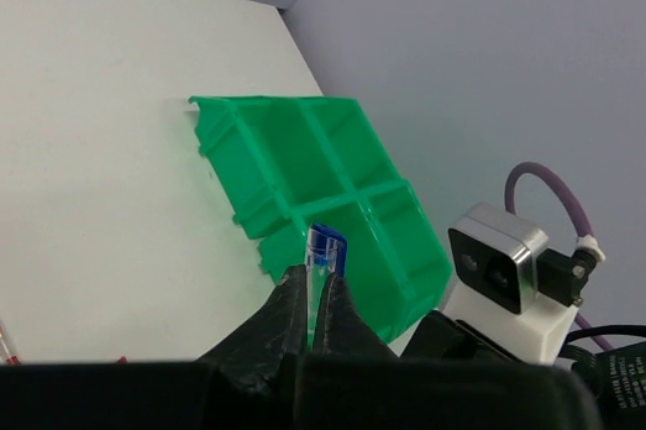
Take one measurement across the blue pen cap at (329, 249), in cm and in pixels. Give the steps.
True size ~ 1.2 cm
Edges: (308, 249), (346, 249)
Apparent size = 346 - 308 = 38 px
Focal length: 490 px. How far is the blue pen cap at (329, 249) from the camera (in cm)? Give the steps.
Depth = focal length * true size / apparent size = 490 * 1.2 / 38 = 15.5 cm
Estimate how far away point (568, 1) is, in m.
0.599
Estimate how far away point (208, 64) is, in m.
0.633
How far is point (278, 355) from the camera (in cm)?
8.4
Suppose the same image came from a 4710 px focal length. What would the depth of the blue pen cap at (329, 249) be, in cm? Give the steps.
Depth = focal length * true size / apparent size = 4710 * 1.2 / 38 = 148.7 cm
